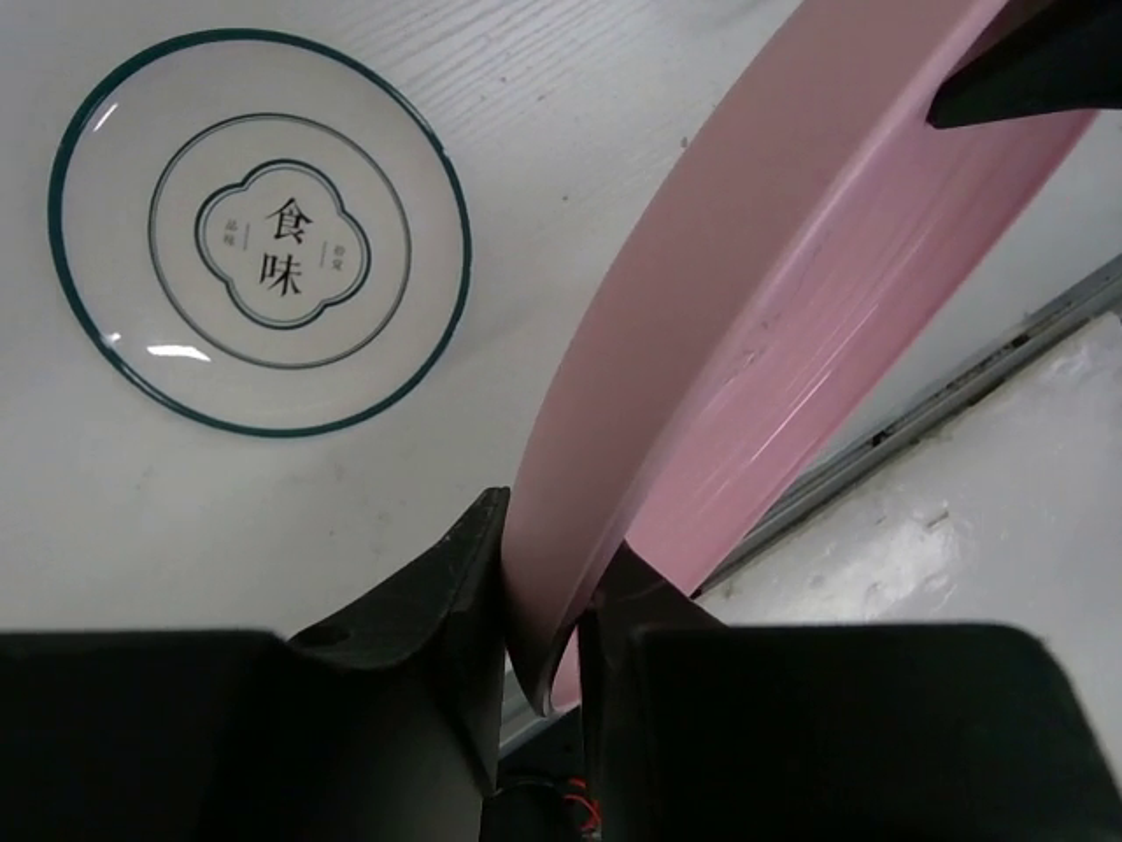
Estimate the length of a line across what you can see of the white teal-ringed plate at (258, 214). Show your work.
Physical size ≈ 18.5 cm
Edges: (49, 233), (468, 233)
Size in the image = 468 − 49 = 419 px
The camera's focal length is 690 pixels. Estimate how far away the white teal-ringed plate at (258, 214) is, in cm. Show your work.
Depth = focal length × physical size / size in the image = 690 × 18.5 / 419 = 30.5 cm
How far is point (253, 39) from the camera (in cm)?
30.1
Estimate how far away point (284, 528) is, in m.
0.361
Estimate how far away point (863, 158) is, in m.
0.065
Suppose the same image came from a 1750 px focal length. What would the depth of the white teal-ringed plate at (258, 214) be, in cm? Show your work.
Depth = focal length × physical size / size in the image = 1750 × 18.5 / 419 = 77.3 cm
